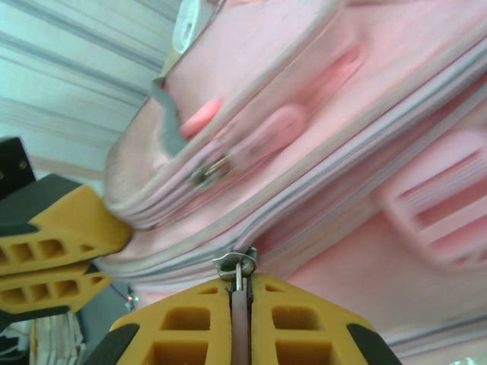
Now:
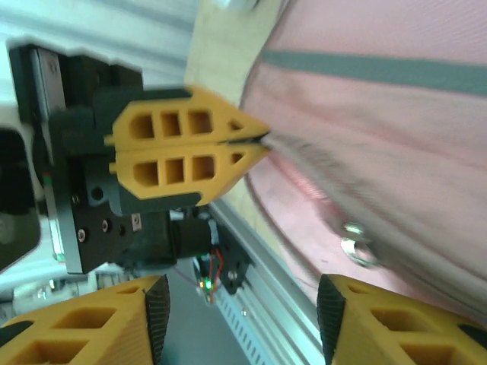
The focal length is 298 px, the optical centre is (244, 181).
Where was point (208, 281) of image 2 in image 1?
[136, 296]
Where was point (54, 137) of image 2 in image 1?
out of view
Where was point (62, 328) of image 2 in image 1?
on the gripper
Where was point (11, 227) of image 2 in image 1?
out of view
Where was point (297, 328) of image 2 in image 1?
hidden
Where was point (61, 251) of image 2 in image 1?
out of view
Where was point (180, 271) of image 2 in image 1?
[116, 287]
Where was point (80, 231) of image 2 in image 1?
out of view
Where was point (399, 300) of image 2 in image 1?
on the gripper
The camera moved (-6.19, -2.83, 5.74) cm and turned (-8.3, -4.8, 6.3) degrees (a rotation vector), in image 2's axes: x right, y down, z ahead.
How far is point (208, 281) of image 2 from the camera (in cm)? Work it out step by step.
Match in image 1: (136, 296)
Lens distortion: small
With the camera's turn undone = (136, 296) rotated by (8.3, 4.8, -6.3) degrees = (178, 256)
Parallax in x = 178 - 208 = -30 px
Pixels from centre = 178 - 244 = -66 px
Depth = (focal length * move right - pixels from centre * move ahead) / parallax = (298 * (-6.19) - (-66) * 5.74) / (-30) = (-1844.62 - (-378.84)) / (-30) = -1465.78 / (-30) = 48.9 cm
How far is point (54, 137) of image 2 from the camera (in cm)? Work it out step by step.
Match in image 1: out of view, so can't triangulate
Depth ≈ 11.4 cm
